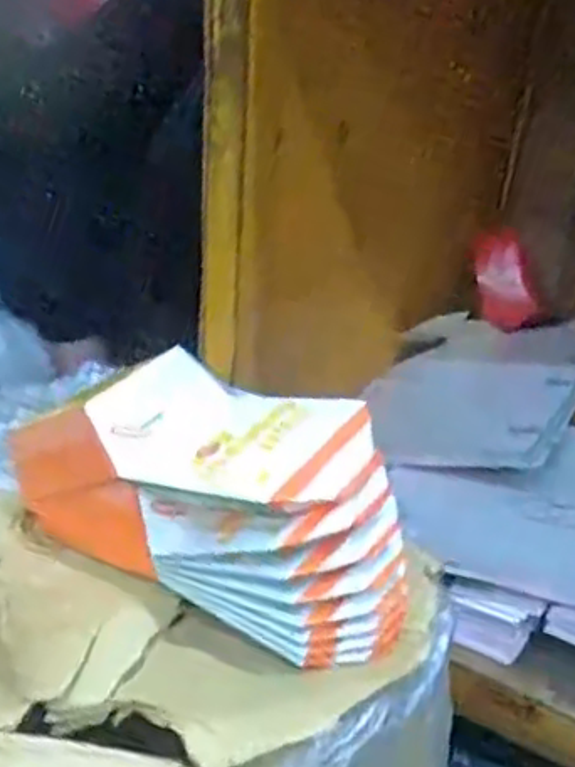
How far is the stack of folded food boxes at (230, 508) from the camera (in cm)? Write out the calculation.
Edge pixels: (14, 431), (400, 635)
Physical size ~ 26.8 cm
Size in pixels = sqrt((400 - 14)**2 + (635 - 431)**2) = 437 px
Focal length ~ 960 px
Distance = focal length * physical size / size in pixels = 960 * 26.8 / 437 = 58.9 cm
